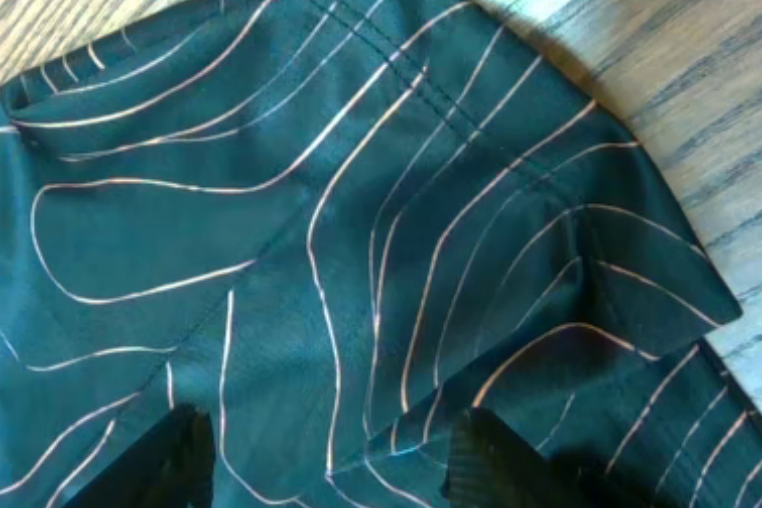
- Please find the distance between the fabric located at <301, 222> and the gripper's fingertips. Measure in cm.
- Approx. 6 centimeters.
